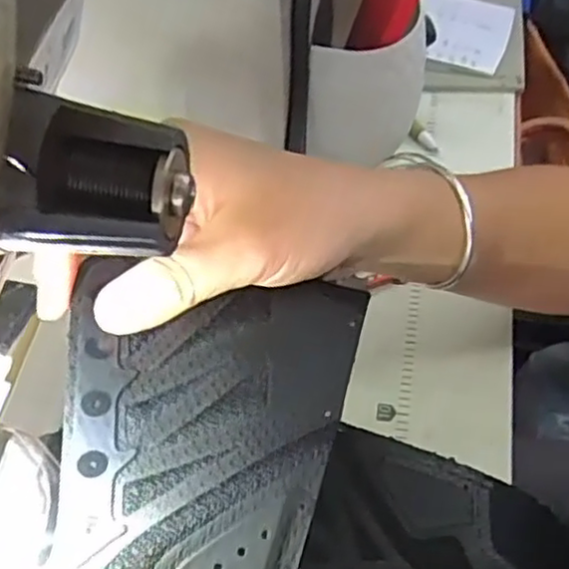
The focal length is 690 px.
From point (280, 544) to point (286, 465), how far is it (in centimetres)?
2.3

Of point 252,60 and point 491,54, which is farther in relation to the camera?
point 491,54

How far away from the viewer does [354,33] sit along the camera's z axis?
0.51 m

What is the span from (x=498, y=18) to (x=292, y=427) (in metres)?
0.49

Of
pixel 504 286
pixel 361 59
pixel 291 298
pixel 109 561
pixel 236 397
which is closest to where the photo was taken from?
pixel 109 561

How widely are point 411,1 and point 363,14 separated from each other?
36mm

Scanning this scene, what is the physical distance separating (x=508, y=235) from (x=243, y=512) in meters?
0.20

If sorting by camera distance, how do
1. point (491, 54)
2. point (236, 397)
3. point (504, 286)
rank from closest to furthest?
point (236, 397)
point (504, 286)
point (491, 54)

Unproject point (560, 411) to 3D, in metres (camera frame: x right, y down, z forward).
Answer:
(0.399, 0.183, 0.956)

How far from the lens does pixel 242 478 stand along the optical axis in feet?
0.67

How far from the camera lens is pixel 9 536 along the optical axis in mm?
195

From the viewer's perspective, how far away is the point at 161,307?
23.2 cm

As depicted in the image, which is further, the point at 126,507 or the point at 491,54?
the point at 491,54

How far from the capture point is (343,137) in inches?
17.51

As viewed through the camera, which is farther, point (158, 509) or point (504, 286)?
point (504, 286)

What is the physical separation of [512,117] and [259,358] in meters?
0.40

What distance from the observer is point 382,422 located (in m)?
0.40

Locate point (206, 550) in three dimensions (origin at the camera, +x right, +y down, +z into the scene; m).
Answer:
(-0.022, 0.075, 0.193)

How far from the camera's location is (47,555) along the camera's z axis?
19.3 cm

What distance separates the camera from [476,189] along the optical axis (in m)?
0.33

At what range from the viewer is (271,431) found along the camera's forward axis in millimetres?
214

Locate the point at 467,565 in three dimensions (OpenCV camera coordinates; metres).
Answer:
(0.085, 0.131, 0.307)

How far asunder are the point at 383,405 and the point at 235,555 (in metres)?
0.23
